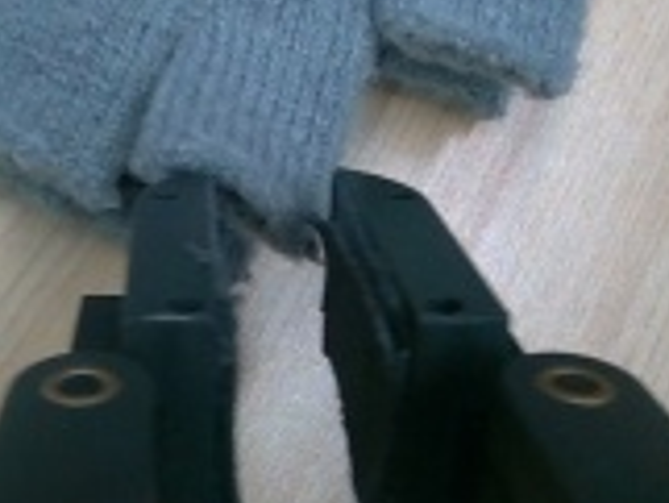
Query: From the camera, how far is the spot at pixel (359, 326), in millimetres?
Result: 91 millimeters
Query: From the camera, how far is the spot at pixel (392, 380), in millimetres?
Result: 82 millimeters
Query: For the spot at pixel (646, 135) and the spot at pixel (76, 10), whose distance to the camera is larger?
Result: The spot at pixel (646, 135)
